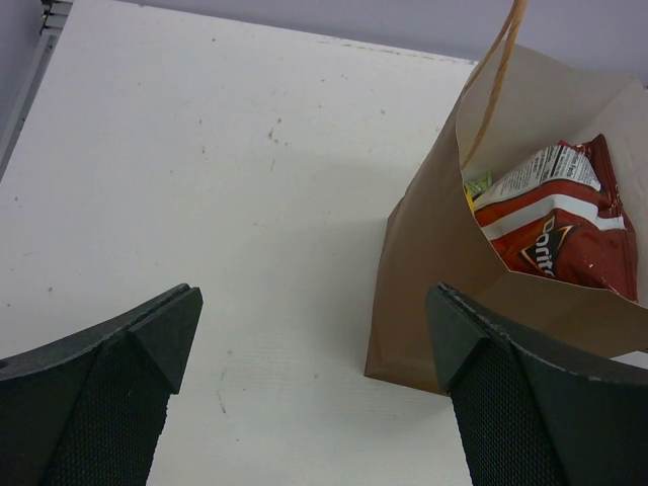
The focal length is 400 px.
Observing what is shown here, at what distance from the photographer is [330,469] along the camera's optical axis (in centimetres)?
37.8

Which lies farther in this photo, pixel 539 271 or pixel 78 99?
pixel 78 99

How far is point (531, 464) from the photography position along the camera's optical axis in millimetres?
79

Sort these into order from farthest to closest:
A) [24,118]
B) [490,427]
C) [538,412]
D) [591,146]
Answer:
[24,118], [591,146], [490,427], [538,412]

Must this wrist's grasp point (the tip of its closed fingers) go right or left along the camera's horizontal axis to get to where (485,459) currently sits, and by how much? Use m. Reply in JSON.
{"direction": "right", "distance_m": 0.048}

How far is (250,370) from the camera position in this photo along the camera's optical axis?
0.403m

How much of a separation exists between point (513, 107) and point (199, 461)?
0.416 m

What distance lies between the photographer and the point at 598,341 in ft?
0.781

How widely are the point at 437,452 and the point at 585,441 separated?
0.392m

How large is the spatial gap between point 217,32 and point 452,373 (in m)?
0.652

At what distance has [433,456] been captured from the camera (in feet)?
1.317

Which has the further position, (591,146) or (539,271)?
(591,146)

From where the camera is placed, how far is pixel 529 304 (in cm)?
21.4

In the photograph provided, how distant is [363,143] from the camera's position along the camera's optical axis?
572 mm

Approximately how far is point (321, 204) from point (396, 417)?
0.267 metres

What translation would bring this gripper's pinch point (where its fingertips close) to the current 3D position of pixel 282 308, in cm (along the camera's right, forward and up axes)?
(-4.5, 29.1, -4.5)

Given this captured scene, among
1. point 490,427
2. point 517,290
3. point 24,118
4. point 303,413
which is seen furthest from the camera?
point 24,118

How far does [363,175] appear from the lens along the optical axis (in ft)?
1.789

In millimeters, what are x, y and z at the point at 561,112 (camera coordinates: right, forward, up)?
(189, 320, 109)

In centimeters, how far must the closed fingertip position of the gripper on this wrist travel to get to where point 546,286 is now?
12.5

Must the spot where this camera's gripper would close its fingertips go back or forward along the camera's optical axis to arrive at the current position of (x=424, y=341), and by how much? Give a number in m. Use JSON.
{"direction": "forward", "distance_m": 0.149}

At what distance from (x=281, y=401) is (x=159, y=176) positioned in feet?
0.992

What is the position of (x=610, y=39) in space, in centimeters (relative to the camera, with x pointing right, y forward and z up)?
(51.4, 71.8, 37.9)

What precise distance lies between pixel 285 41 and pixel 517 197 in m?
0.488

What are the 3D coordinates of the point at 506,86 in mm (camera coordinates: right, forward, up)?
(140, 311, 127)

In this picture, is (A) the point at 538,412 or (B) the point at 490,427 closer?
(A) the point at 538,412

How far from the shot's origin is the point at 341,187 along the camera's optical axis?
1.731ft
